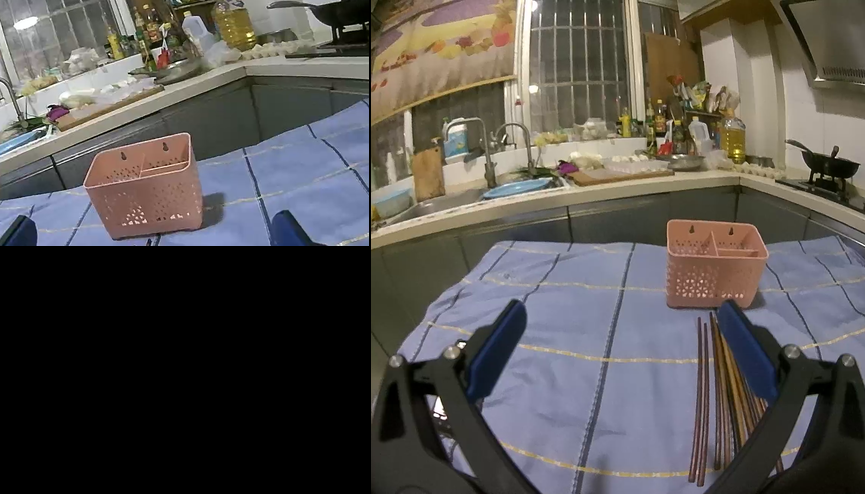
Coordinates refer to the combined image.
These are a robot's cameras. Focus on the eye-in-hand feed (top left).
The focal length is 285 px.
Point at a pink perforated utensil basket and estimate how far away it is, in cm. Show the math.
Pixel: (148, 187)
Edge pixels: (91, 201), (199, 179)
Span in pixels = √((199 − 91)² + (201 − 179)²) = 110 px
Real span ≈ 16.4 cm
Distance from the camera = focal length × real span ÷ span in pixels = 285 × 16.4 ÷ 110 = 42.5 cm
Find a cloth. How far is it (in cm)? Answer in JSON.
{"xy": [334, 191], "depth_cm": 35.5}
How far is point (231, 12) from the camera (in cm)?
113.2
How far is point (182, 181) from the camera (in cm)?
38.0
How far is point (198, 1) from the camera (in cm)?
127.7
